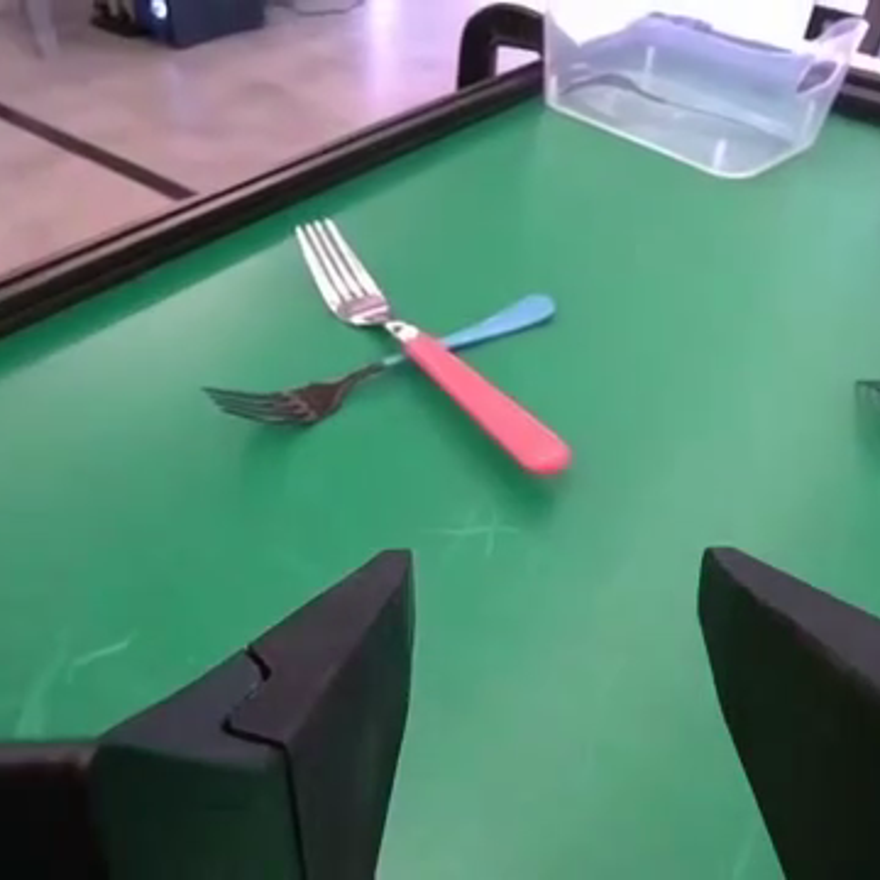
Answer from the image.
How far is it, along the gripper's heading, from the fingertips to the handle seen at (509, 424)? Approx. 19.6 cm
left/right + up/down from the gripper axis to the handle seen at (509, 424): 0.2 cm left and 4.1 cm down
